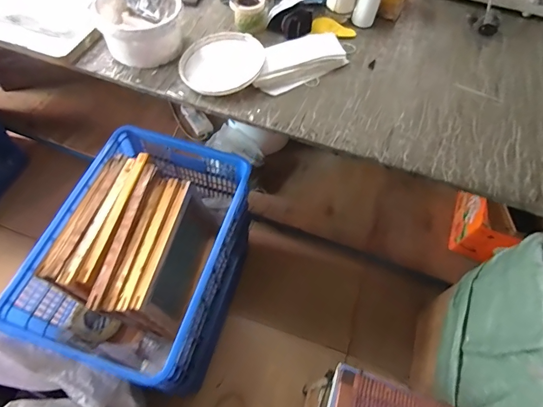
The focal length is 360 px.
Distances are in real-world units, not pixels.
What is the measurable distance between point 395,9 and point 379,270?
2.894 ft

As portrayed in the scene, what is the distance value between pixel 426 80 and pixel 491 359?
70.1 cm

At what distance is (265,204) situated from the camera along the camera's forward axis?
139.4 centimetres

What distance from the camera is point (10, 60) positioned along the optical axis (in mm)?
1467

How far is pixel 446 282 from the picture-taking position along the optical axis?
1263mm

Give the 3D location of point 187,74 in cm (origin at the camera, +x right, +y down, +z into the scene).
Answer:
(-21.2, -32.5, 90.8)

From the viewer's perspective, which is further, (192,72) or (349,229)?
(349,229)

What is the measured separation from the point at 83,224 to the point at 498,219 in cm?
119.9

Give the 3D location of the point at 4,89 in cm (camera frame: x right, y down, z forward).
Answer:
(-115.8, -49.6, 155.4)

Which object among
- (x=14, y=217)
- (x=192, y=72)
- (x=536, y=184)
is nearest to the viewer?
(x=536, y=184)

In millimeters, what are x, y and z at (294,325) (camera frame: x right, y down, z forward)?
(87, 467, 1408)

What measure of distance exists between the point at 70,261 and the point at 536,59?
1331 millimetres

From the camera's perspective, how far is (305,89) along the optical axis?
0.927 metres

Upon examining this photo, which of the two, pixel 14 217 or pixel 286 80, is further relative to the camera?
pixel 14 217

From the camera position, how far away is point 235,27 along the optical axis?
1042 mm

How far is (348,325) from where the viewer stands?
1369 mm

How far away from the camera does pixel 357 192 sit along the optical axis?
1.383 metres

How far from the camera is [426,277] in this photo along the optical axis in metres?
1.303

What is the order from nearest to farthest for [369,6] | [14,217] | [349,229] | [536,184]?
[536,184] < [369,6] < [349,229] < [14,217]

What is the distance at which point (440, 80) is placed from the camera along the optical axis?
969 millimetres

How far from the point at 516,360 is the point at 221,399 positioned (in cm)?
86.5

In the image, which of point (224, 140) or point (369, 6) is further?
point (224, 140)

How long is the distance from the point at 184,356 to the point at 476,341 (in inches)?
28.29
